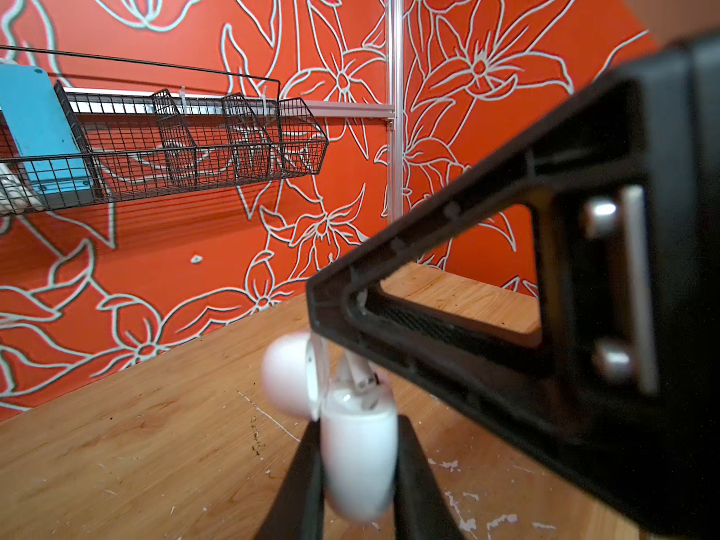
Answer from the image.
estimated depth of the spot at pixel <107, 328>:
509 millimetres
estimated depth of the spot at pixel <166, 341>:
579 millimetres
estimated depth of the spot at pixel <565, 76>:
578 millimetres
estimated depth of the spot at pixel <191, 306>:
598 millimetres
